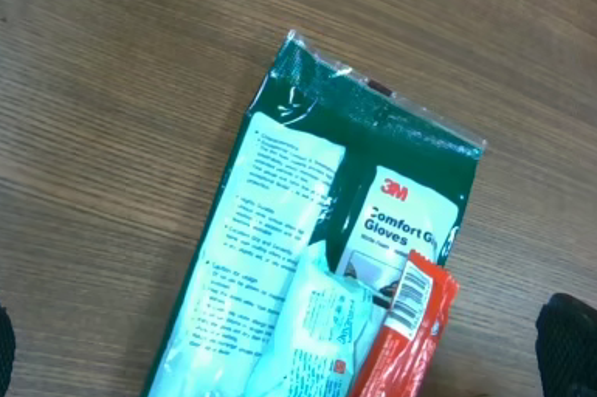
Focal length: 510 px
Where does the packet at [348, 176] sit, left or right, with respect to the gripper?
Options: left | right
right
Would the packet at [348, 176] remain out ahead of the end effector after it moves 0.08 metres forward?
Options: No | Yes
Yes
